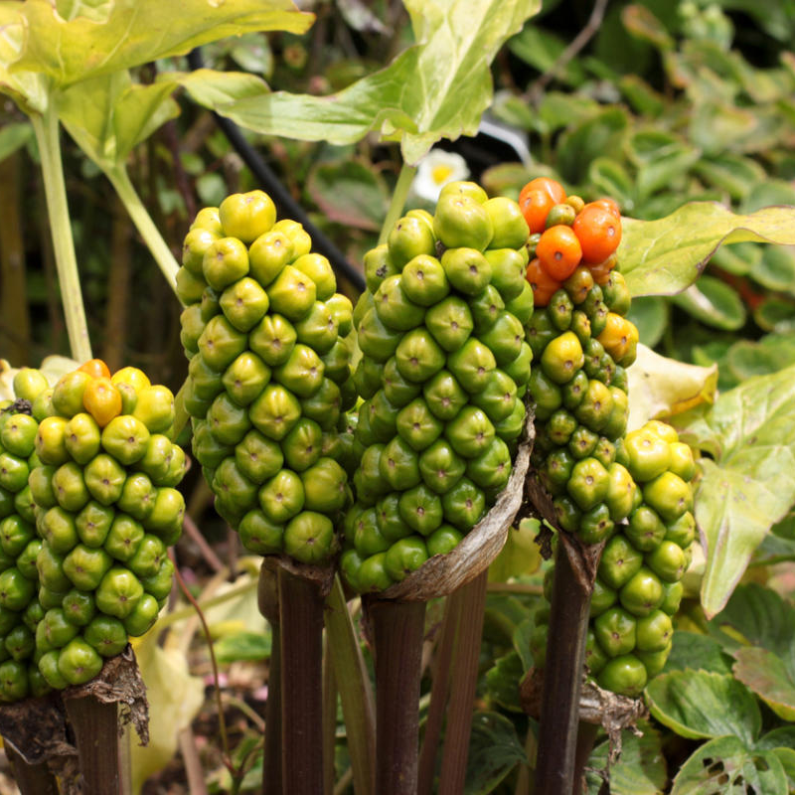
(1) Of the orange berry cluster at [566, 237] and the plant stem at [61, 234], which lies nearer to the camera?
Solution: The orange berry cluster.
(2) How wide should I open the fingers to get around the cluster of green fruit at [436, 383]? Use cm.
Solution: I'd estimate 4.7 cm.
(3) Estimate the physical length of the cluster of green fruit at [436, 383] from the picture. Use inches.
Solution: 4.4 in.
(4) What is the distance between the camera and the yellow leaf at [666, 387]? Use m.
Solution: Its depth is about 0.589 m.
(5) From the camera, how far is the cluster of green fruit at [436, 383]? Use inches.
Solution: 17.0 in, roughly.
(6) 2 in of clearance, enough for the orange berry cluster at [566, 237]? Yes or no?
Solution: Yes
